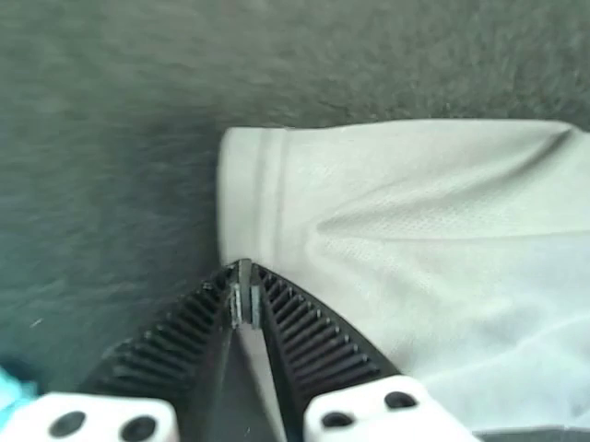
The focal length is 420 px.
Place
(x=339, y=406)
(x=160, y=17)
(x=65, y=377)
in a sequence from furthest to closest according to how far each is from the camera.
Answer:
(x=65, y=377), (x=160, y=17), (x=339, y=406)

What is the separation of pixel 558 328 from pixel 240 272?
136 millimetres

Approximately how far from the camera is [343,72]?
12.7 centimetres

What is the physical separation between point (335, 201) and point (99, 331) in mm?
101

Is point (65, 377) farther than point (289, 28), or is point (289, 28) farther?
point (65, 377)

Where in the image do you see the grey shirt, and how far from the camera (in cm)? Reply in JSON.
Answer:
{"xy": [414, 239], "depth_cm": 14.9}

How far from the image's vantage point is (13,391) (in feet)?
0.536

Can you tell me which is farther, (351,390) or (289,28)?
(289,28)

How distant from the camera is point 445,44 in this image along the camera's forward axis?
128mm

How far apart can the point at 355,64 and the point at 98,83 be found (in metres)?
0.075

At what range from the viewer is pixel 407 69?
0.129 meters

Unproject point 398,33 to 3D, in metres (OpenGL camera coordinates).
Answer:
(0.034, 0.054, -0.124)

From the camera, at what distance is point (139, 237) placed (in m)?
0.141

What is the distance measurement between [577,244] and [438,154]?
68mm

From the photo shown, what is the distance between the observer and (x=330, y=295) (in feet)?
0.502

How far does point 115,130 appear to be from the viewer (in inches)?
4.95

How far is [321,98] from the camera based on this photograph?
129 millimetres

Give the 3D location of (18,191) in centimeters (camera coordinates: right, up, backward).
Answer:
(-8.3, 0.8, -13.1)
